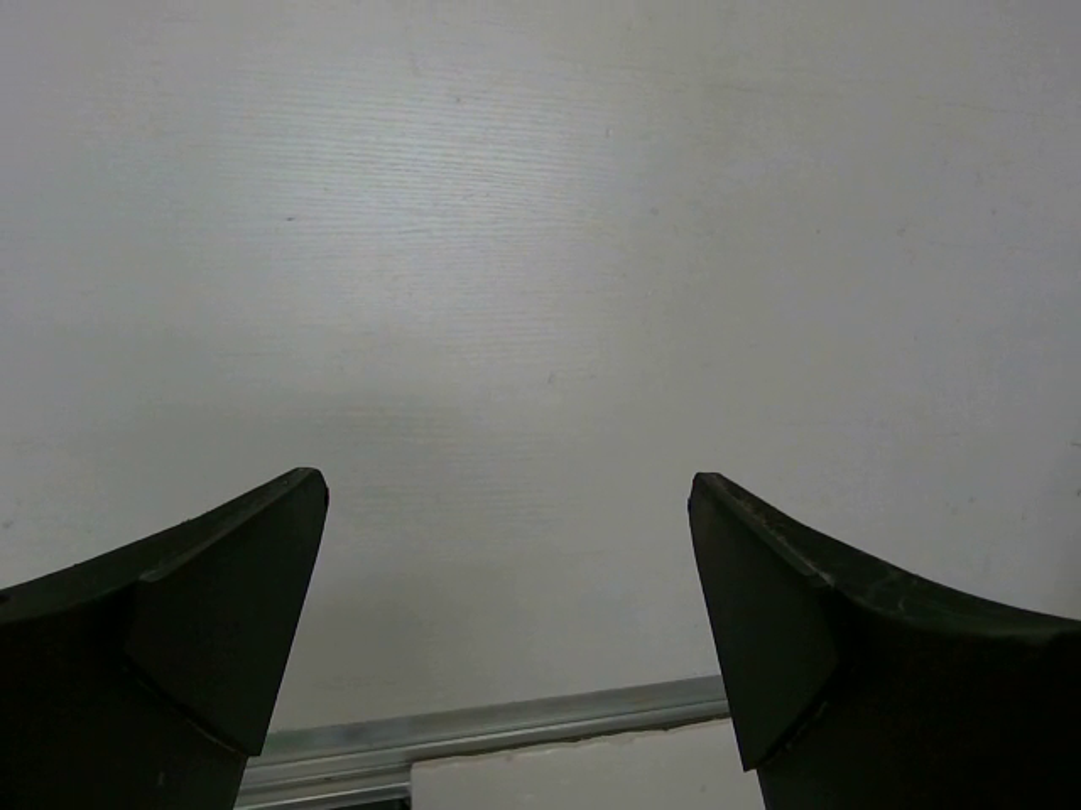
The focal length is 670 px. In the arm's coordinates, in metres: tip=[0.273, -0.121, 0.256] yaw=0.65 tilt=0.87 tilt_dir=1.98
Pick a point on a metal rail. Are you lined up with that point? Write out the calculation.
Metal rail: at (335, 766)
Going straight down, the gripper lands at: (410, 422)
Gap right in the image ≈ -0.047 m
Gap up in the image ≈ -0.207 m
Image right, in the arm's axes = (cos(yaw), sin(yaw)) = (cos(0.65), sin(0.65)) = (0.796, 0.605)
Image up, in the arm's axes = (-sin(yaw), cos(yaw)) = (-0.605, 0.796)
Move = gap right · image right + gap up · image up = -0.047 · (0.796, 0.605) + (-0.207) · (-0.605, 0.796) = (0.088, -0.193) m
Target = tip + move = (0.273, -0.121) + (0.088, -0.193) = (0.361, -0.314) m
Length of the move = √(0.088² + (-0.193)²) = 0.212 m
Lined up (within 0.02 m)? 0.212 ≥ 0.02, so no
